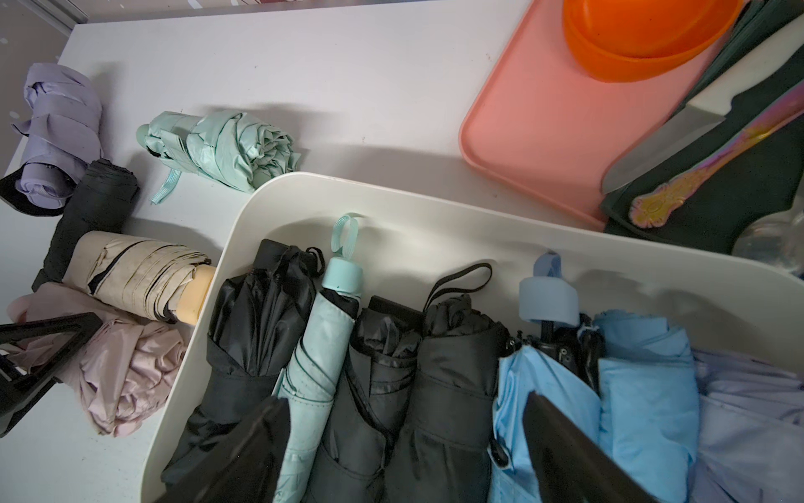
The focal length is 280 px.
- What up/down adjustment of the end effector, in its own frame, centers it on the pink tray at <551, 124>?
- up by 6.7 cm
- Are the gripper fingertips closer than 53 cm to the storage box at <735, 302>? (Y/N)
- Y
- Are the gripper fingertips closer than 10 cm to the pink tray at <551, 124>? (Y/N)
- N
